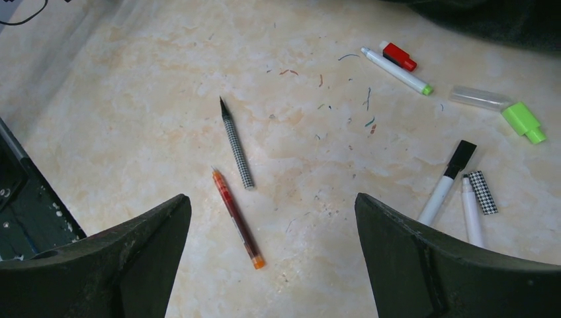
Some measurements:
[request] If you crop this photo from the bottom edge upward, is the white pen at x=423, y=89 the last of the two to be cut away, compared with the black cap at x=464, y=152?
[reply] yes
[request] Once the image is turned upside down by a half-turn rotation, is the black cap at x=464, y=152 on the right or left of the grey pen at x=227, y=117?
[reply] left
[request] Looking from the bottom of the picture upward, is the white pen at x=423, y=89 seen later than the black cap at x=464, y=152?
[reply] yes
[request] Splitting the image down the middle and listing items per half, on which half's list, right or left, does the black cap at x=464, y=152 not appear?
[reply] left
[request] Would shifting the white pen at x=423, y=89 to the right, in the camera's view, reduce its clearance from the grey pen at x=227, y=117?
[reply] no
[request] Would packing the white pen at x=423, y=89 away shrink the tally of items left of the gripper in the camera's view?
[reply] no
